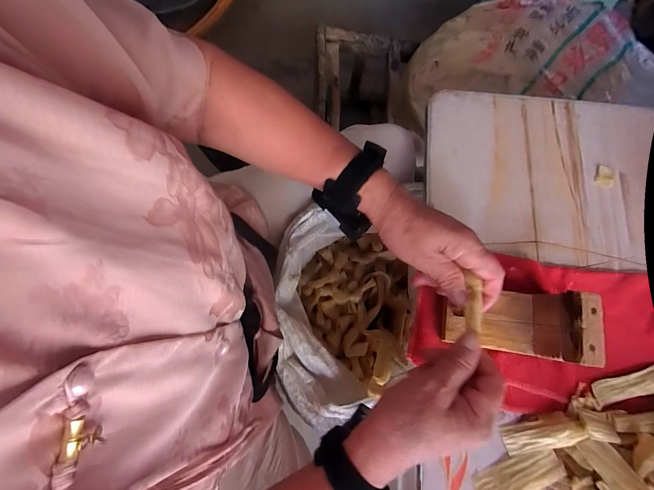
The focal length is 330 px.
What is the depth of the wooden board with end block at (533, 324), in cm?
30.1
